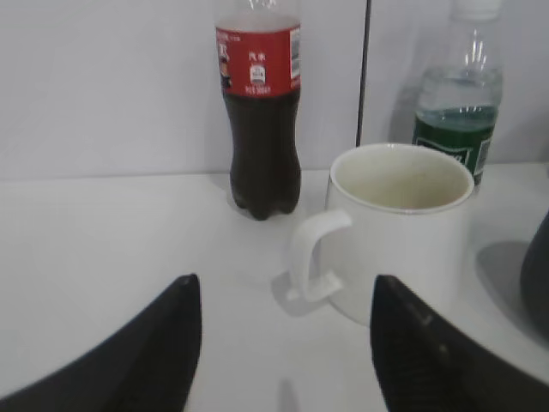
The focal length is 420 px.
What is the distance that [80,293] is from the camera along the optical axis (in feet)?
0.969

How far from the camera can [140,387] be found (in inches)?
2.92

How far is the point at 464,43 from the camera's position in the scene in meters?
0.307

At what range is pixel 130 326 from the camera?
0.292 feet

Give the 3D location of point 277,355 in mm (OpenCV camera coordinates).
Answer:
(2, 96, 246)

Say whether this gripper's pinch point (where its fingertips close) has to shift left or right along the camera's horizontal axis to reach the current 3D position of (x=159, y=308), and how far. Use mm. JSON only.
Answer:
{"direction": "left", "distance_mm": 29}

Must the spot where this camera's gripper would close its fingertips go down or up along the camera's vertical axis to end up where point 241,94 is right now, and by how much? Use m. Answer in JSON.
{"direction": "up", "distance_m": 0.105}

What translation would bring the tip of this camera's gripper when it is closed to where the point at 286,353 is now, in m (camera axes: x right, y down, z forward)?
(0.004, 0.059, 0.127)

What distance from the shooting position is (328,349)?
248mm

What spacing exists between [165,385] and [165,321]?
0.52 inches

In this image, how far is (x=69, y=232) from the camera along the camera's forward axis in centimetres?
35.7

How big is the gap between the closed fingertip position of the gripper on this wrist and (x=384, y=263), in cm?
12.5

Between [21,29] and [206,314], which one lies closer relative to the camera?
[206,314]

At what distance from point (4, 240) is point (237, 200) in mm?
193

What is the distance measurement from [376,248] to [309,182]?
19.3cm

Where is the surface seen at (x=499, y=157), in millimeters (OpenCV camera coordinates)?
(228, -34, 431)

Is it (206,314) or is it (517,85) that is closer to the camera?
(206,314)

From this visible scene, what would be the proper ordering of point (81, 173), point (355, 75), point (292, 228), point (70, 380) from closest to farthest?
1. point (70, 380)
2. point (292, 228)
3. point (355, 75)
4. point (81, 173)

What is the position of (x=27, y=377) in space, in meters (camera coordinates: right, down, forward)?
(-0.140, 0.105, 0.240)

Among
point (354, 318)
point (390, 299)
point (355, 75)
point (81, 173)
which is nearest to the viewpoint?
point (390, 299)

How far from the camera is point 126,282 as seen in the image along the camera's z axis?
0.302m

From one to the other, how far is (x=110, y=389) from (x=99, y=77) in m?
0.371

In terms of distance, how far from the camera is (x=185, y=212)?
375 millimetres

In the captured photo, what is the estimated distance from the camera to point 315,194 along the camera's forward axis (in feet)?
1.301

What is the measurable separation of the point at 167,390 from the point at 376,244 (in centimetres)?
15.7

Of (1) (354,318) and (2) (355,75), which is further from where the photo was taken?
(2) (355,75)

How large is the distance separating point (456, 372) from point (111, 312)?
25.4 centimetres
